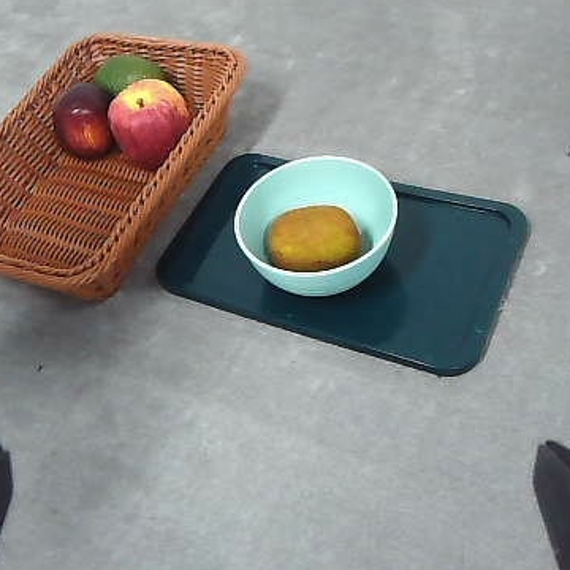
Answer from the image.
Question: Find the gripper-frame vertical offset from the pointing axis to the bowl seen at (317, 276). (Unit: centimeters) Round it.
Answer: down by 9 cm

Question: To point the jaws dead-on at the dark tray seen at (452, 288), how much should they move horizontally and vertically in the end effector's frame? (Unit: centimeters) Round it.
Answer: right by 13 cm, then down by 11 cm

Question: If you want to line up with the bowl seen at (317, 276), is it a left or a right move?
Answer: right

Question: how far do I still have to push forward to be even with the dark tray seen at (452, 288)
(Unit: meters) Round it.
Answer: about 0.39 m

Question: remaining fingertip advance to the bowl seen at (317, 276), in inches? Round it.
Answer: about 14 in

